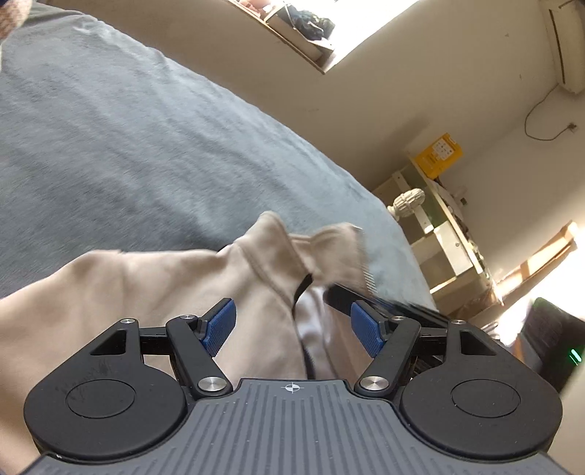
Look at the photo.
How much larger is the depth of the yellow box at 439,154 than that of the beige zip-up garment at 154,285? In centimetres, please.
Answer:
The yellow box at 439,154 sits 117.1 centimeters further back.
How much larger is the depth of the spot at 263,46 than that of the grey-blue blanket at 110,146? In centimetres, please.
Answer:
The spot at 263,46 sits 73.6 centimeters further back.
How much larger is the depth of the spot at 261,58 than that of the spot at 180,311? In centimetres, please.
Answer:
The spot at 261,58 sits 81.5 centimeters further back.
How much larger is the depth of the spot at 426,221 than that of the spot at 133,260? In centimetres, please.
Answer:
The spot at 426,221 sits 115.4 centimeters further back.
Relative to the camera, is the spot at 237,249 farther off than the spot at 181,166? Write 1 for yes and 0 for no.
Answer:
0
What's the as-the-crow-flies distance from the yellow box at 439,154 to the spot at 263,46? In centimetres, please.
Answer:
About 108.2 centimeters apart.
